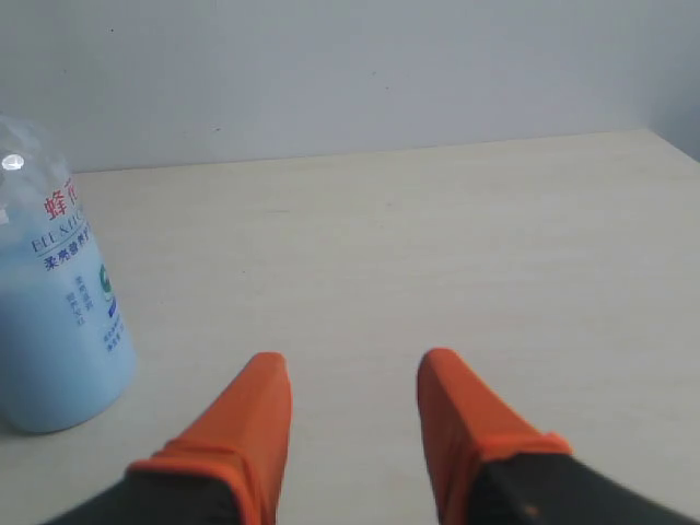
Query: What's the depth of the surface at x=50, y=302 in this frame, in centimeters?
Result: 29.7cm
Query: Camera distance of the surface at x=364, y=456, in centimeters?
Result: 31.2cm
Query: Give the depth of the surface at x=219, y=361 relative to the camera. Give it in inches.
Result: 15.1in
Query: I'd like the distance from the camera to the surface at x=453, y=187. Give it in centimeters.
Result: 58.4cm
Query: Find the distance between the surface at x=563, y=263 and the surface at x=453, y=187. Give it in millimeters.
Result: 162mm
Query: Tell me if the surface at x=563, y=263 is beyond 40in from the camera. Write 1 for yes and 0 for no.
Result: 0
